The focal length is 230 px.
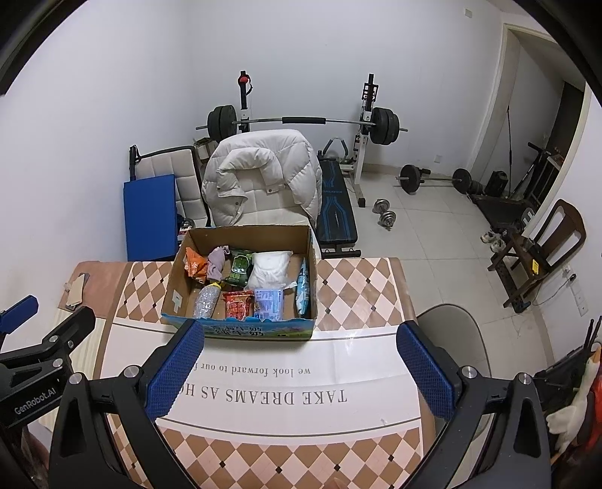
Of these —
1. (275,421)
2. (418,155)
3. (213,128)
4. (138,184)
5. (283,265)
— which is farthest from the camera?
(418,155)

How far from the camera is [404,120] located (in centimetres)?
179.3

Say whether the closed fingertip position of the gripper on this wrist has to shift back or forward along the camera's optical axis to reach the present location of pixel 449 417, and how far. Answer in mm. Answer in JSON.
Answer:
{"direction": "back", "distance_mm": 73}

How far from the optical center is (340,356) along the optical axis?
1.571 feet

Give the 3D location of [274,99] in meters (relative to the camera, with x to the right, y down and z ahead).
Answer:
(-0.213, -1.340, 1.666)

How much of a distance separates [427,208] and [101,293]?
2383mm

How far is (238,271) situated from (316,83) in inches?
71.63

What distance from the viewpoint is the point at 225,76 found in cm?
145.0

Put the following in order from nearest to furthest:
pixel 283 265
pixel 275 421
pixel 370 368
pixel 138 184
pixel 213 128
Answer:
pixel 275 421, pixel 370 368, pixel 283 265, pixel 138 184, pixel 213 128

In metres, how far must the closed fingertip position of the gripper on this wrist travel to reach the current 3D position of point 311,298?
0.39

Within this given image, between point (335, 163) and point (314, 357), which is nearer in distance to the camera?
point (314, 357)

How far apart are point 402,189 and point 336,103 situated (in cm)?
105.4

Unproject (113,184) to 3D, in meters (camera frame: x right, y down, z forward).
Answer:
(-0.893, -0.340, 0.808)

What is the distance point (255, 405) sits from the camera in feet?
1.33

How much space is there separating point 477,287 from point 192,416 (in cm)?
188.5

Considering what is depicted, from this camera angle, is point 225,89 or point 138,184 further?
point 225,89

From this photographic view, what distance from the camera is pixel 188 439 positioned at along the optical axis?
0.34 m

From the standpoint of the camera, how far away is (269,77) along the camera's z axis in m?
1.50

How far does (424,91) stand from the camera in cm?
152.2

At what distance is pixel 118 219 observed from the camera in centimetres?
88.4

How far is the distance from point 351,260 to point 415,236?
1.32 metres

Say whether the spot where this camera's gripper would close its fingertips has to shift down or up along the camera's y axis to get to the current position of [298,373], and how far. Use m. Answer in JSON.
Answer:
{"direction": "down", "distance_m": 0.217}

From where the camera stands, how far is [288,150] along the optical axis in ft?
3.28

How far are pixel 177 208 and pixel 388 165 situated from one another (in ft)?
6.73

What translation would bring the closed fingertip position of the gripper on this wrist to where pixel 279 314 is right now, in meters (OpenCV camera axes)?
(-0.044, 0.089, 0.359)

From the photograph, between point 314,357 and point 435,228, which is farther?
point 435,228

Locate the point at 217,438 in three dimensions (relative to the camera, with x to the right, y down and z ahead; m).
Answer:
(-0.170, 0.380, 0.351)
